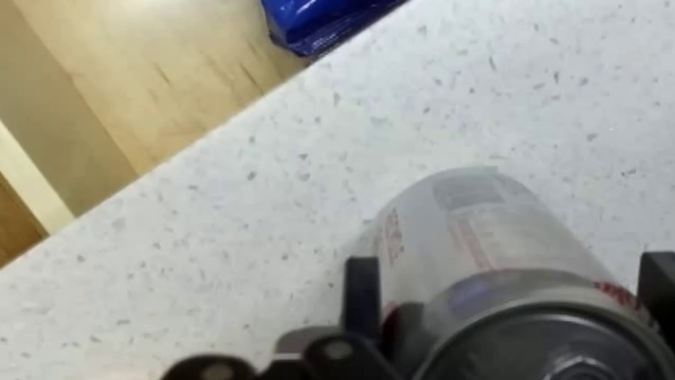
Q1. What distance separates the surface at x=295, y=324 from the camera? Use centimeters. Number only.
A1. 24.2

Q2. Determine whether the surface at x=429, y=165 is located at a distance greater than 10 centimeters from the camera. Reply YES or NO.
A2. YES

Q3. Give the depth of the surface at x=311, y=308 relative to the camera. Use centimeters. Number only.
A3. 24.1

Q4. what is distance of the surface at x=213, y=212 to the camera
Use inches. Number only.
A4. 9.1

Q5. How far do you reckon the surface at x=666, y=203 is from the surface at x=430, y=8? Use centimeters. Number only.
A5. 9.6

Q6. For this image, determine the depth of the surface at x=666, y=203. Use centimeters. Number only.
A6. 23.8

